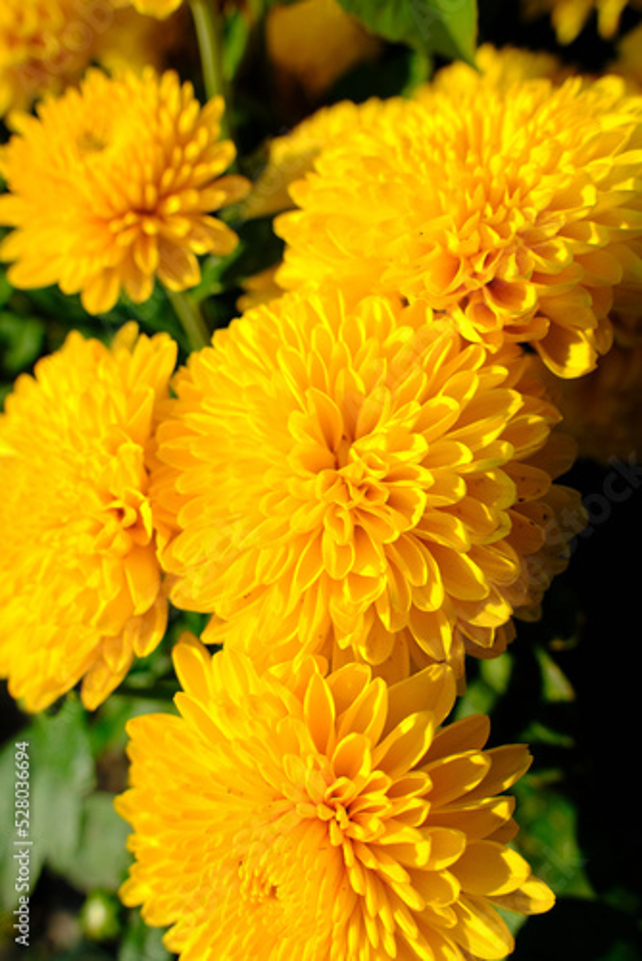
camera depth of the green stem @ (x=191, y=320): 270 millimetres
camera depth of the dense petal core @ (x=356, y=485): 210 millimetres
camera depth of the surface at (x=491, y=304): 208 millimetres
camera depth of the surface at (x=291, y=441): 211 millimetres
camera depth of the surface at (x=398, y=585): 206 millimetres
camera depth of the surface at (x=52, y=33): 287 millimetres
